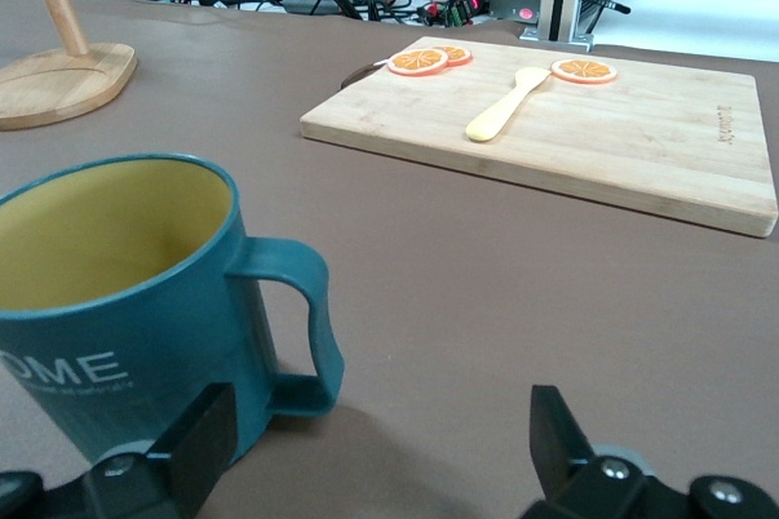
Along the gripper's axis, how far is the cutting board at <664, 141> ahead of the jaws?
Approx. 19.9 cm

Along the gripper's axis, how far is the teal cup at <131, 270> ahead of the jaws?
Approx. 4.2 cm

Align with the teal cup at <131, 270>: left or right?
Left

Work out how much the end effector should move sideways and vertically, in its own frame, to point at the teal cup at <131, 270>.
10.5 cm left, 4.0 cm up

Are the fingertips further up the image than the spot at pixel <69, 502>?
Yes

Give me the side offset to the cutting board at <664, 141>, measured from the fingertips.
18.7 cm right

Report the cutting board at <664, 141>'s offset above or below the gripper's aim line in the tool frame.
10.5 cm up

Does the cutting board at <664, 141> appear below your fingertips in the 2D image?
No

